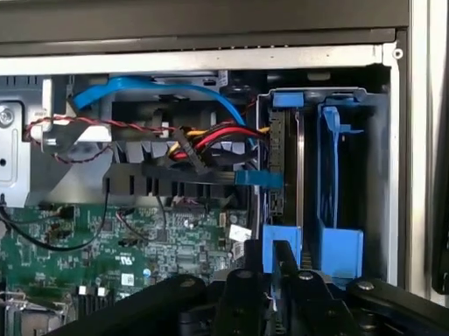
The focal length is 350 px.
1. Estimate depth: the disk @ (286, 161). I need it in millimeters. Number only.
195
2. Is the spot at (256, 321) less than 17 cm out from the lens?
yes
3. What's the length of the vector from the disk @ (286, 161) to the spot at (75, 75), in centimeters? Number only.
13.4
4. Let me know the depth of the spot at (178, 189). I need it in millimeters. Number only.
269
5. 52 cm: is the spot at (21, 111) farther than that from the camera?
no
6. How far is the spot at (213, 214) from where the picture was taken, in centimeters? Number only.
34.1
